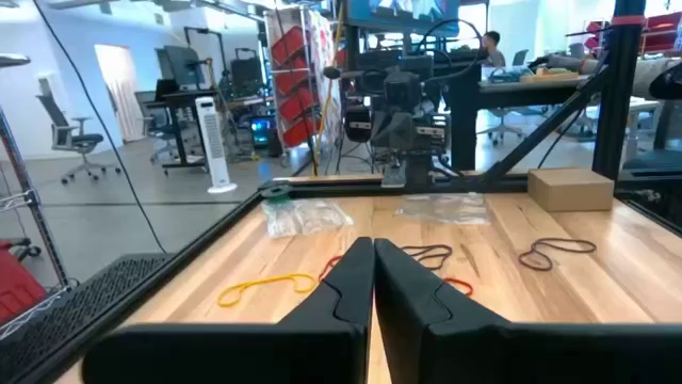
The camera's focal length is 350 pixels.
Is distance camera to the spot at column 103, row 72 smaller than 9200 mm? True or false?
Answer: true
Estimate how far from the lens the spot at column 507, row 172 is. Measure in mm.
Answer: roughly 788 mm
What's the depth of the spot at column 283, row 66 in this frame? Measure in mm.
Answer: roughly 3637 mm
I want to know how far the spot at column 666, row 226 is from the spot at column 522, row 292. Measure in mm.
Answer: roughly 330 mm
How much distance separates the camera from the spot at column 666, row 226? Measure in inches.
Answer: roughly 21.2 in
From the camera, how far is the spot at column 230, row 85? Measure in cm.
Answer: roughly 467.3 cm
